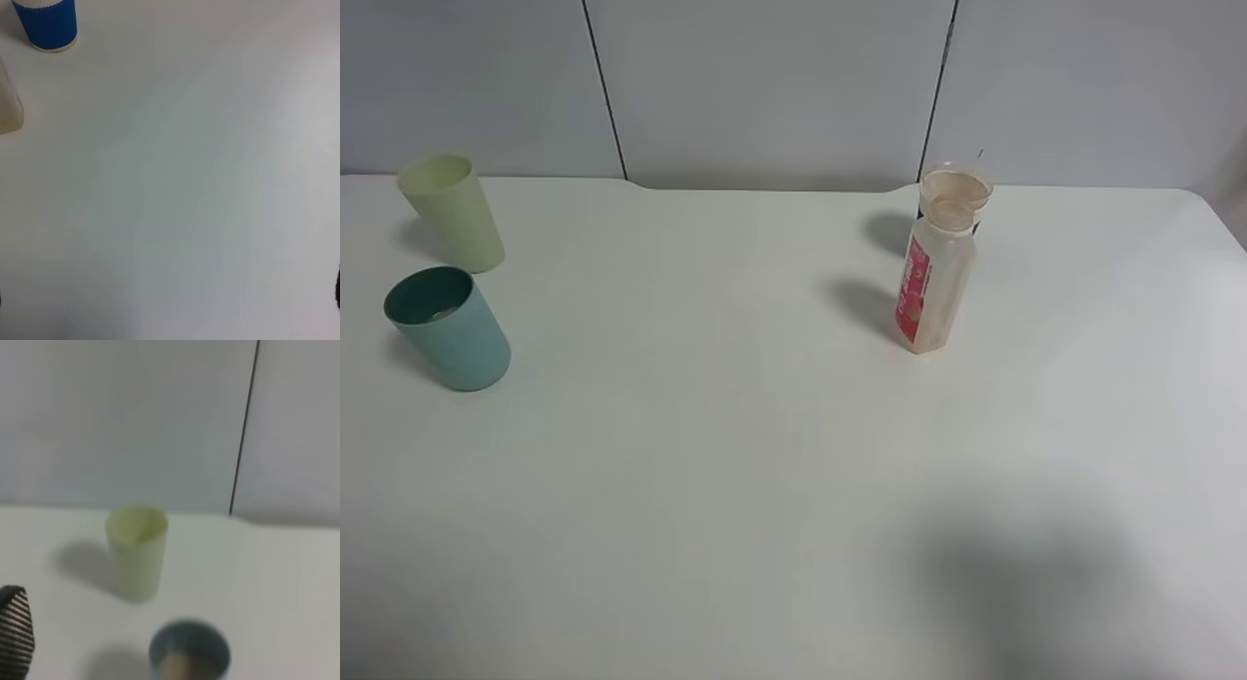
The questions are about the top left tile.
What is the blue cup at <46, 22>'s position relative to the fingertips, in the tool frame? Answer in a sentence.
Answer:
Using the gripper's own axes, the move from the fingertips to the blue cup at <46, 22> is 0.120 m left, 0.046 m up and 0.386 m forward.
